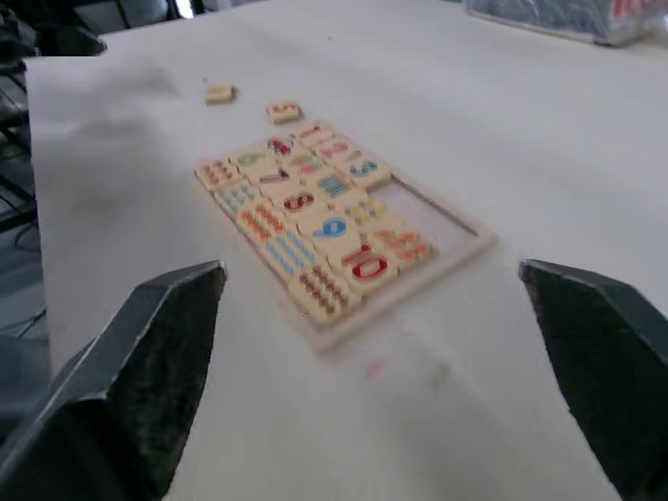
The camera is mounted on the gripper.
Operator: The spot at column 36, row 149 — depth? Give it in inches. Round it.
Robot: That's 15 in.
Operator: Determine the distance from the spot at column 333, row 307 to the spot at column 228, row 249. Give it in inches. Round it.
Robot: Around 3 in.
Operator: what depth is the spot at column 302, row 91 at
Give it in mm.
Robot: Estimated at 417 mm.
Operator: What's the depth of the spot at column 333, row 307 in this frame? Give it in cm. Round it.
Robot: I'd say 21 cm.
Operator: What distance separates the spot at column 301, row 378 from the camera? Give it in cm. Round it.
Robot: Close to 18 cm.
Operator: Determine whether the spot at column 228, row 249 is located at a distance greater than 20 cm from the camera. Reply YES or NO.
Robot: YES
